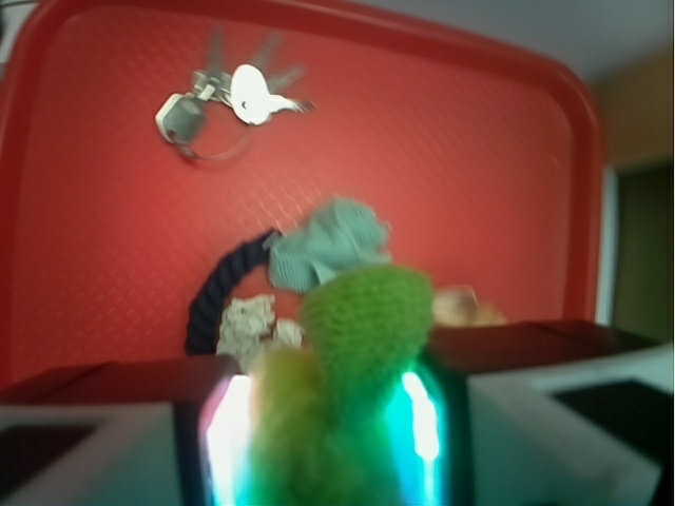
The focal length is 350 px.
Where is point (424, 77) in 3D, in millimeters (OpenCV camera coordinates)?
(70, -122, 230)

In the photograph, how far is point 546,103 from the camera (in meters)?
0.248

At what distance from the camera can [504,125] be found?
0.241m

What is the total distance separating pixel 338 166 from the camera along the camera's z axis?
22.0 cm

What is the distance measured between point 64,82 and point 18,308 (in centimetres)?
13.7

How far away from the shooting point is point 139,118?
20.0 centimetres

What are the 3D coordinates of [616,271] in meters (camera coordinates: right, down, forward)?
(0.237, 0.011, 0.261)

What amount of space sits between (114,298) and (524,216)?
10.85 inches

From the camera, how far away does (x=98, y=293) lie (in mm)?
197

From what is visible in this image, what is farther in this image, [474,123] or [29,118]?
[474,123]

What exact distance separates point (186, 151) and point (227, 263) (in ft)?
0.233

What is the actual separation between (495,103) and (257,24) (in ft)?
0.558

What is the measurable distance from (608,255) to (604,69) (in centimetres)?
14.4

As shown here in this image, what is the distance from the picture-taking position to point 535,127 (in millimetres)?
246

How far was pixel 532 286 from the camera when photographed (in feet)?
0.802

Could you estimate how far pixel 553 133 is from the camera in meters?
0.249

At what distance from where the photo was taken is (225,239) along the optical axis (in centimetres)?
20.9

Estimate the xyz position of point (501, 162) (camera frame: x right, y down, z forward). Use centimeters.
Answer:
(12.8, -6.7, 24.0)

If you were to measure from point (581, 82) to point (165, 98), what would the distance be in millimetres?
299
